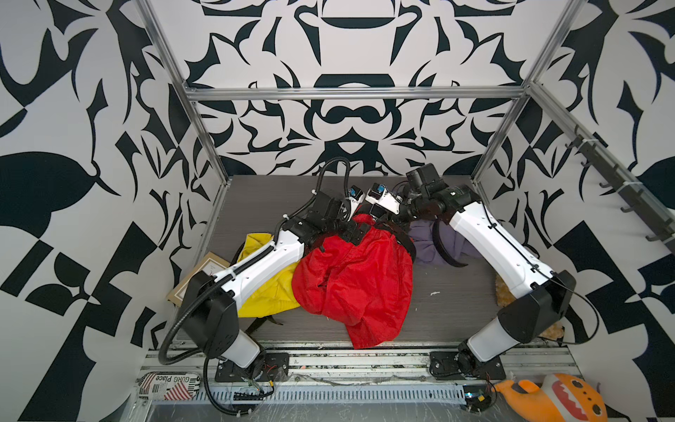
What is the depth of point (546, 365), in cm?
77.1
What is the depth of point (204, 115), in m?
1.017
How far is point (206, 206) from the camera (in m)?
1.160
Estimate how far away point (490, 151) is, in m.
1.126
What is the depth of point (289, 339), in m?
0.811
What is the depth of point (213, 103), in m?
0.988
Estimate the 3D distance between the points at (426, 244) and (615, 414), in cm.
60.3
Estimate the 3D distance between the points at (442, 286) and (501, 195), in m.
0.477
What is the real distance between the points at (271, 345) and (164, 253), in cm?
46.2
